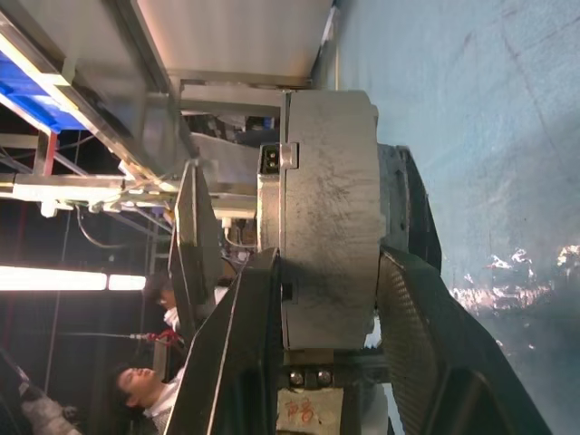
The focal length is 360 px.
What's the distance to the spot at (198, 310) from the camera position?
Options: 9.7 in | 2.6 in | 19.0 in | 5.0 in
5.0 in
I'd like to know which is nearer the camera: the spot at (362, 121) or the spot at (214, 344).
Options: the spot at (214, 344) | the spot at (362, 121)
the spot at (214, 344)
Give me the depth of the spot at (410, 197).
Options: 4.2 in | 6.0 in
4.2 in
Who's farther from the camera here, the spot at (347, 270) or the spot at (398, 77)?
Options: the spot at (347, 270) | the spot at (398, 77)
the spot at (398, 77)
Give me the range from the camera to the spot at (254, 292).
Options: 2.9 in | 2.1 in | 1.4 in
2.9 in
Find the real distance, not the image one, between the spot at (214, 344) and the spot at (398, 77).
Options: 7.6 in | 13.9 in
13.9 in
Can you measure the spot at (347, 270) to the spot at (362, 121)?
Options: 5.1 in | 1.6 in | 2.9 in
1.6 in
